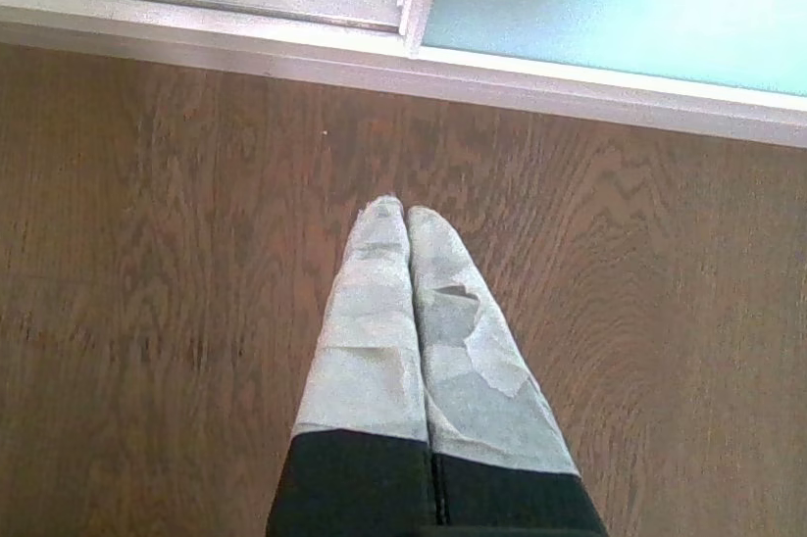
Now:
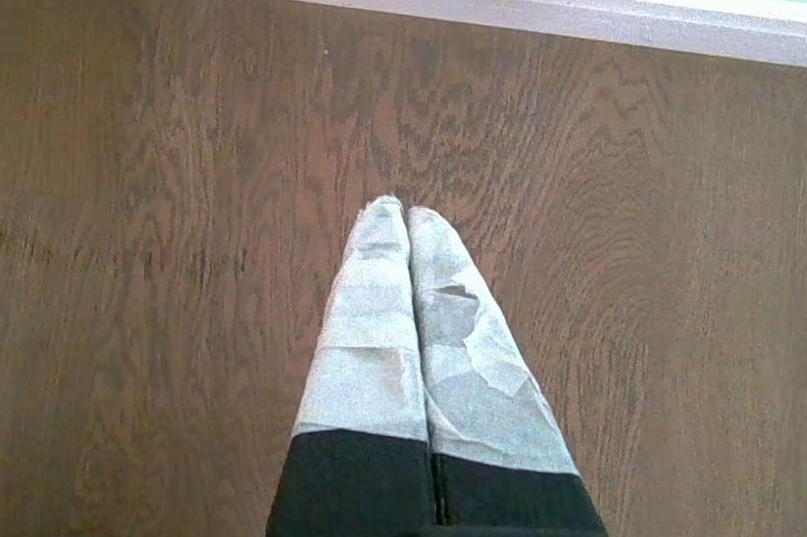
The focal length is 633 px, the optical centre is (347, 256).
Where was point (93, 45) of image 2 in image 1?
[89, 126]
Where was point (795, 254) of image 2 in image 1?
[798, 339]
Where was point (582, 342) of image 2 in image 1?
[583, 428]
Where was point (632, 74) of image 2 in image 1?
[635, 156]
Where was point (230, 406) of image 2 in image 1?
[228, 493]
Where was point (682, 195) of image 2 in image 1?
[685, 279]
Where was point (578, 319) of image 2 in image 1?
[578, 405]
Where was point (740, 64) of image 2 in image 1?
[744, 145]
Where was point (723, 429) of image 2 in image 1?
[724, 517]
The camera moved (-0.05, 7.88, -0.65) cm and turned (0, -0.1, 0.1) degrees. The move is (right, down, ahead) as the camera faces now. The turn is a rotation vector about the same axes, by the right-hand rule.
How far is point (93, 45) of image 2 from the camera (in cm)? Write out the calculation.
Match in image 1: (89, 126)
Lens distortion: small
With the camera's turn undone = (89, 126) rotated by (0, 0.1, -0.1) degrees = (90, 127)
Shift in y = 127 − 45 = 82 px
Pixels from centre = 127 − 256 = -129 px
Depth = (focal length × move down − pixels from centre × move ahead) ÷ shift = (633 × 7.88 − (-129) × (-0.65)) ÷ 82 = (4988.04 − 83.85) ÷ 82 = 4904.19 ÷ 82 = 59.8 cm
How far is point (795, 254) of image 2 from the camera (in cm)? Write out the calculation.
Match in image 1: (798, 339)
Lens distortion: small
With the camera's turn undone = (798, 339) rotated by (0, 0.1, -0.1) degrees = (800, 338)
Shift in y = 338 − 254 = 84 px
Pixels from centre = 338 − 256 = 82 px
Depth = (focal length × move down − pixels from centre × move ahead) ÷ shift = (633 × 7.88 − 82 × (-0.65)) ÷ 84 = (4988.04 − (-53.3)) ÷ 84 = 5041.34 ÷ 84 = 60.0 cm
